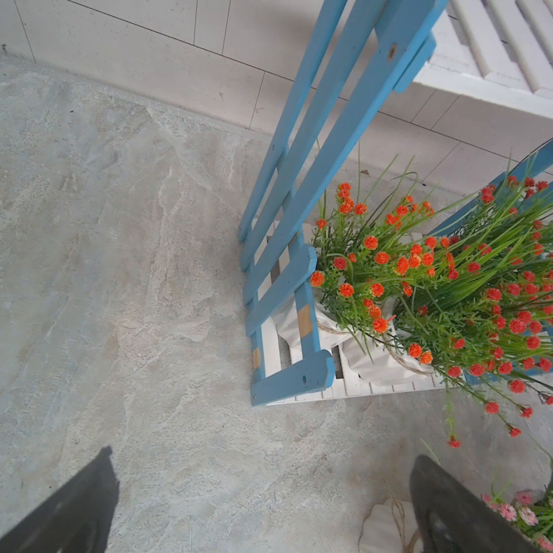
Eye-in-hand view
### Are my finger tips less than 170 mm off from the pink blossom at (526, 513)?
No

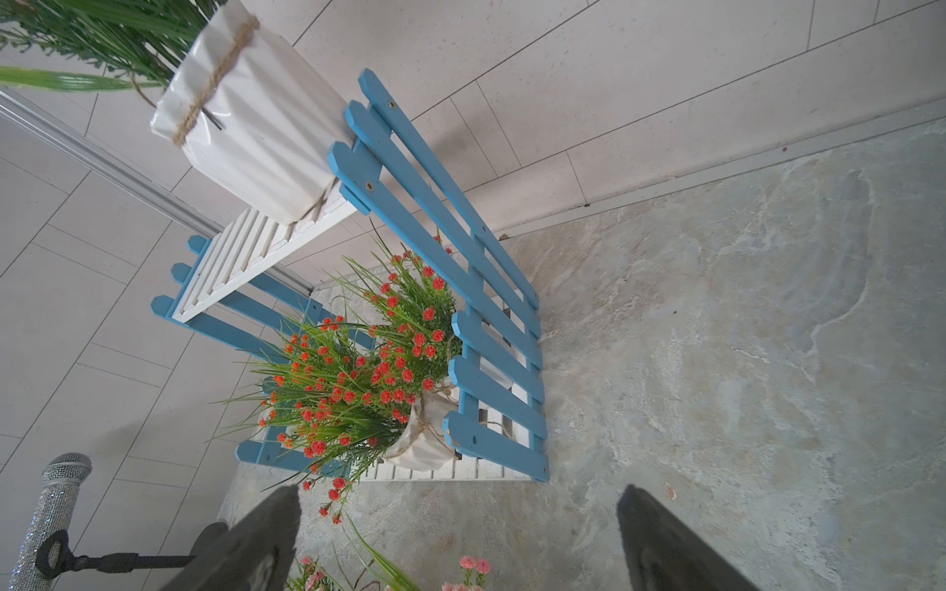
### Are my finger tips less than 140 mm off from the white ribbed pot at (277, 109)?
No

